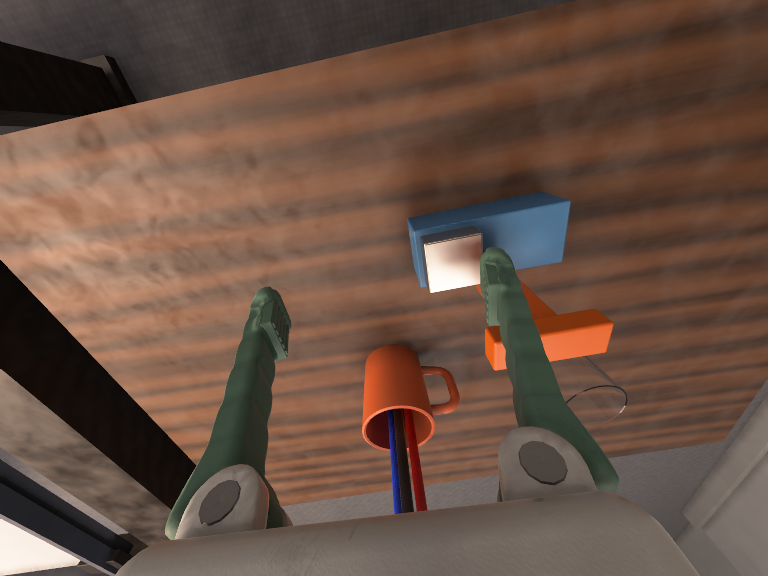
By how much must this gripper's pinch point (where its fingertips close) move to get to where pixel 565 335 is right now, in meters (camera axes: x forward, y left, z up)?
(-0.003, -0.118, -0.030)

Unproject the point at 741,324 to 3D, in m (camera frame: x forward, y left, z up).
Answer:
(0.378, -0.495, -0.051)

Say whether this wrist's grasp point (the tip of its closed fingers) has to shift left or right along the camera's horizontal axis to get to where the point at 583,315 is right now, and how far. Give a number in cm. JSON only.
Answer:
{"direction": "right", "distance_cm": 13.5}

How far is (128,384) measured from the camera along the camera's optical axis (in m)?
0.38

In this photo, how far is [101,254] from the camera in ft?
0.95

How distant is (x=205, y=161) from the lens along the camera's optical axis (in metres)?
0.25

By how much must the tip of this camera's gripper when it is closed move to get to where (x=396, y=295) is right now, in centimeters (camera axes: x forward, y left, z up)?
(15.4, -1.7, -0.8)

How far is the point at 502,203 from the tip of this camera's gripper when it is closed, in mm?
169

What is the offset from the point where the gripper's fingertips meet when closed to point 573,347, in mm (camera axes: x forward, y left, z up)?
(3, -127, -38)

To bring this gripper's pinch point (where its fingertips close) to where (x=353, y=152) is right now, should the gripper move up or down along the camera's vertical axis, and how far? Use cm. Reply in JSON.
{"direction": "up", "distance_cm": 12.7}

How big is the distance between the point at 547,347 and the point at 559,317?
0.076 ft

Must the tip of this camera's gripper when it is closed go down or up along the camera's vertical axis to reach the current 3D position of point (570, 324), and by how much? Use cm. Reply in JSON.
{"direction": "down", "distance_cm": 2.3}

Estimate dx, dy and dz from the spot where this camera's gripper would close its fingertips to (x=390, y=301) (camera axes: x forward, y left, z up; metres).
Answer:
(0.158, -0.010, -0.016)

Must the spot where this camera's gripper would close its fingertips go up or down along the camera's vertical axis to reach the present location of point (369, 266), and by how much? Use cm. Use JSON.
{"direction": "up", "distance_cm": 2.5}

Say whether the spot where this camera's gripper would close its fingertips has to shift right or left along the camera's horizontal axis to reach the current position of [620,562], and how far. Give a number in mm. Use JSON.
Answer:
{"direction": "right", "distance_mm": 36}

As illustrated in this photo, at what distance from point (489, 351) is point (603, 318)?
74 mm

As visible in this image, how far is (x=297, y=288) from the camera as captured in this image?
1.052ft

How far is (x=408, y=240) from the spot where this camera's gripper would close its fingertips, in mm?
135

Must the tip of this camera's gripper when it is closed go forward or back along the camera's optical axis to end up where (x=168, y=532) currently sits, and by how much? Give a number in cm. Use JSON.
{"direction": "back", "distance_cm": 11.0}

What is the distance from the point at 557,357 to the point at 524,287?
0.212 ft
